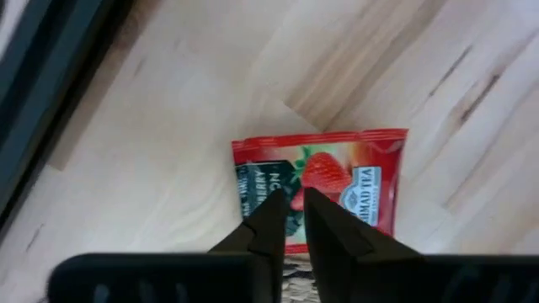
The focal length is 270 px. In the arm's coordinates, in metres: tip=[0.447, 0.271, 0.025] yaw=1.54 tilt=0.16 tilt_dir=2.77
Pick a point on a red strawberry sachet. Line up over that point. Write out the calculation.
Red strawberry sachet: at (345, 163)
Where the gripper would land: (289, 184)
Error right in the picture ~ 0.023 m
Error up in the picture ~ 0.014 m
Picture right, in the arm's axes = (cos(yaw), sin(yaw)) = (cos(1.54), sin(1.54)) = (0.031, 1.000)
Picture up, in the arm's axes = (-sin(yaw), cos(yaw)) = (-1.000, 0.031)
Move = error right * picture right + error up * picture up = 0.023 * (0.031, 1.000) + 0.014 * (-1.000, 0.031) = (-0.013, 0.023) m
Target = tip + move = (0.447, 0.271) + (-0.013, 0.023) = (0.434, 0.294) m
Distance to move = sqrt((-0.013)**2 + 0.023**2) = 0.026 m
Lined up to begin with (within 0.02 m)? 0.026 >= 0.02, so no
